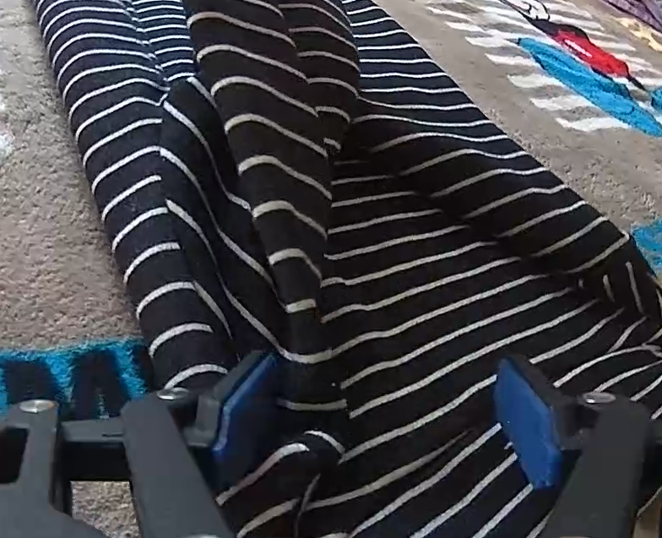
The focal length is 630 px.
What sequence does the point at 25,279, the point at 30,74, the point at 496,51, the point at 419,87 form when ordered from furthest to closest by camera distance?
the point at 496,51, the point at 419,87, the point at 30,74, the point at 25,279

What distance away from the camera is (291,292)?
0.547 ft

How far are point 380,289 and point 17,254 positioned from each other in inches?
4.44

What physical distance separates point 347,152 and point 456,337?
8.5cm

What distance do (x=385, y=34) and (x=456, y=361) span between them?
0.183 m

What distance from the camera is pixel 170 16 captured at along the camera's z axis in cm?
26.5

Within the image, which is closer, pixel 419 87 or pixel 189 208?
pixel 189 208

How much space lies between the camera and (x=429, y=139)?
0.771 feet

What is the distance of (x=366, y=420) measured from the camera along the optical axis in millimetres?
166

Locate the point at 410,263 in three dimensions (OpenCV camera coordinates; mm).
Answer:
(27, -2, 214)

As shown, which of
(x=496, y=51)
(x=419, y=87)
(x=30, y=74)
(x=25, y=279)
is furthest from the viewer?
(x=496, y=51)

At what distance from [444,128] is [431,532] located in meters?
0.161

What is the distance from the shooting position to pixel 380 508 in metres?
0.149

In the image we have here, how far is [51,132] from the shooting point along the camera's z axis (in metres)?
0.204

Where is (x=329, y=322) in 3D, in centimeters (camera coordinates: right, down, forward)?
(0.0, 1.6, 18.5)

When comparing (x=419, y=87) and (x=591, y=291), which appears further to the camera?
(x=419, y=87)

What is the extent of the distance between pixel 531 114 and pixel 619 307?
0.164 m

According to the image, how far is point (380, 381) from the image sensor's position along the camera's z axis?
0.177 metres

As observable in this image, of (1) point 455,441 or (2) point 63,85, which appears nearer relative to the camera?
(1) point 455,441

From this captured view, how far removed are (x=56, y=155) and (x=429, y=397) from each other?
0.143 meters

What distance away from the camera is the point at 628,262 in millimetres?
220

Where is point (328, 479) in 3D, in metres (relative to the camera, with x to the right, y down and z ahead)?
(-0.001, 0.052, 0.150)

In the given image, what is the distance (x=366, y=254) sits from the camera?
8.27 inches
